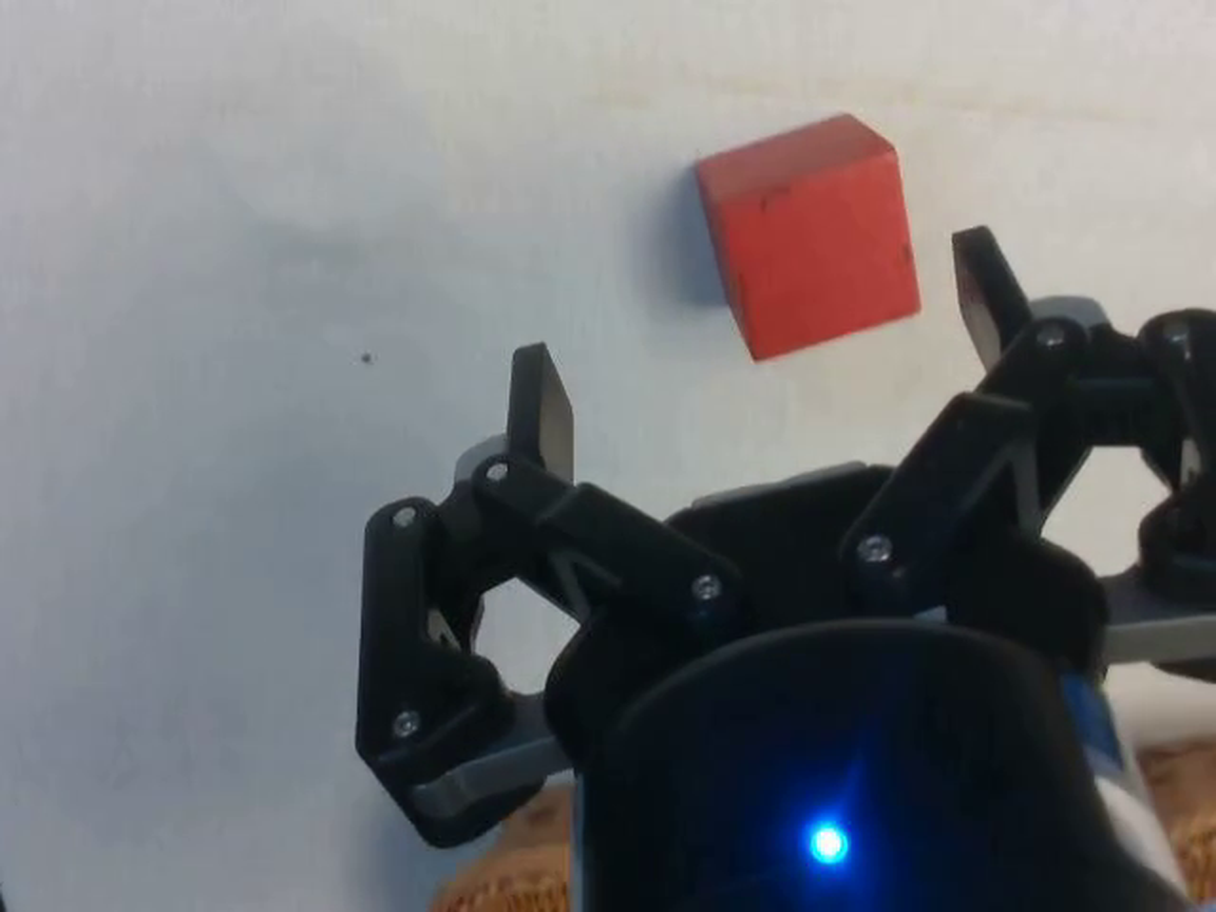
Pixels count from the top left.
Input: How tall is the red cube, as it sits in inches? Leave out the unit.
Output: 2.0
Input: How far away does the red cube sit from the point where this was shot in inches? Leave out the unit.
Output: 12.4
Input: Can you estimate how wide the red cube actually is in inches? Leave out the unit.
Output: 2.0
